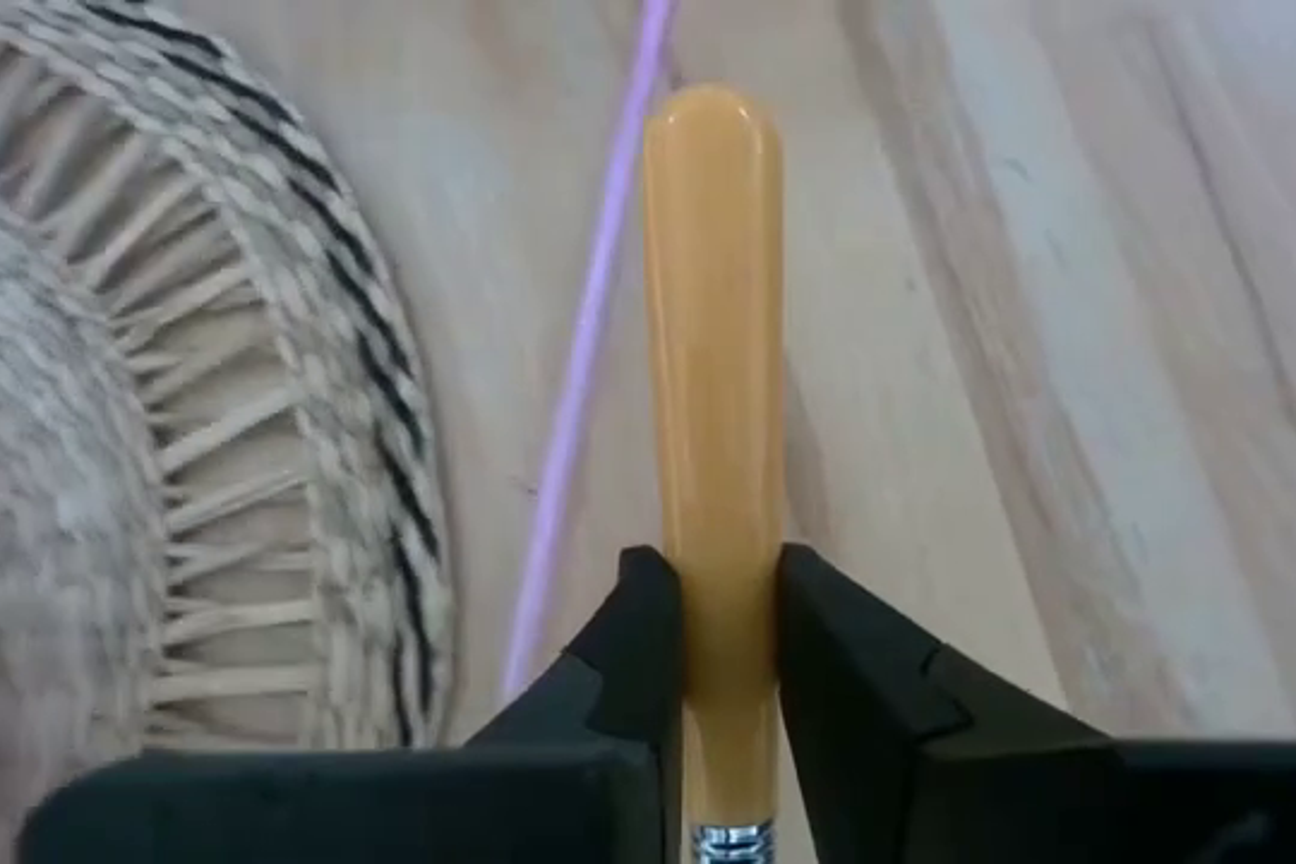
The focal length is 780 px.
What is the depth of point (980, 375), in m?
0.182
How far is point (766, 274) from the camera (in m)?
0.096
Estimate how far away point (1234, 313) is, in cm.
18.2
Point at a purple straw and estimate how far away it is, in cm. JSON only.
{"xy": [529, 625], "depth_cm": 17.6}
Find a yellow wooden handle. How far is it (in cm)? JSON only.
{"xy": [709, 145], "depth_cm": 9.2}
